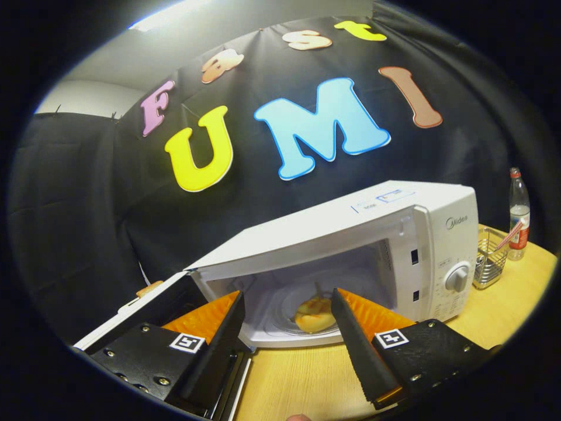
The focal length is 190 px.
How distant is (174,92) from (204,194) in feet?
2.130

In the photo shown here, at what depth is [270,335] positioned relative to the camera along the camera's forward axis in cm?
24.9

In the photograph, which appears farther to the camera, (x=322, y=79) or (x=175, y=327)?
(x=322, y=79)

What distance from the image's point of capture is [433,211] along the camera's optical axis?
4.97 inches

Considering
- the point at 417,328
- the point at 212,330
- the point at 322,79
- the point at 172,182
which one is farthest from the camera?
the point at 172,182

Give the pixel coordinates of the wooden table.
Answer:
(492, 316)

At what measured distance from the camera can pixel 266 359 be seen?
0.228 metres

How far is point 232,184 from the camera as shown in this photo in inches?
23.53

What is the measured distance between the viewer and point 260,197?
58.1 centimetres

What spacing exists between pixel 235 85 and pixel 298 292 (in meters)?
0.797

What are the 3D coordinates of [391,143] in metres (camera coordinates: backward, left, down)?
(-0.449, -0.314, -0.224)

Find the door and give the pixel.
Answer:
(141, 316)

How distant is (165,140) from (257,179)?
0.491 metres

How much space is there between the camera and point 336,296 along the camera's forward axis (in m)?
0.130

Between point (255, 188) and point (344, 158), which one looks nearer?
point (344, 158)

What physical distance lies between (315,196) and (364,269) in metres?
0.270

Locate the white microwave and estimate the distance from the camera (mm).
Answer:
[375, 234], 149 mm

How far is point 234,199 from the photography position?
601 millimetres

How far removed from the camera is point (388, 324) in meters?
0.078

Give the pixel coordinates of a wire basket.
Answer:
(489,260)

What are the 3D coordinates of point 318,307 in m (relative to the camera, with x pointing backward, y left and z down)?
(-0.249, -0.056, 0.167)
